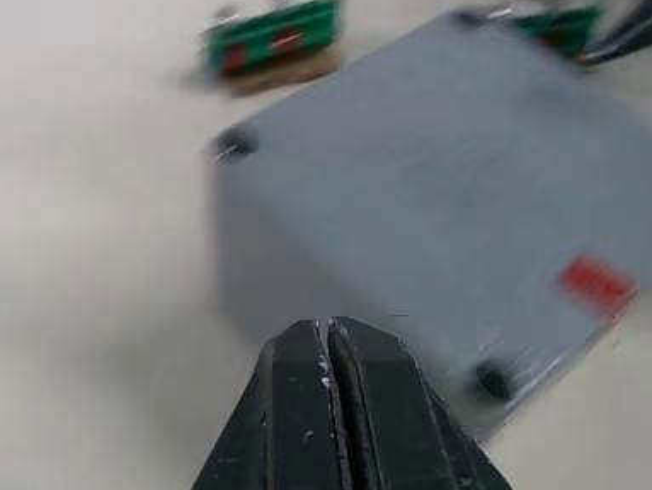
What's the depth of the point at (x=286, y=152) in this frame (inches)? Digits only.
5.4
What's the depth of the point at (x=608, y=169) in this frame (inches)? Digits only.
5.8
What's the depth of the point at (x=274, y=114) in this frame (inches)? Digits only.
5.7
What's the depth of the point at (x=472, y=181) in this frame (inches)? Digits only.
5.5
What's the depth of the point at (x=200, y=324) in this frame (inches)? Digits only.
6.7
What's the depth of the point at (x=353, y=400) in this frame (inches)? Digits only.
2.8
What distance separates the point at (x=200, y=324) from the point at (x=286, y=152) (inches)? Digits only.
2.2
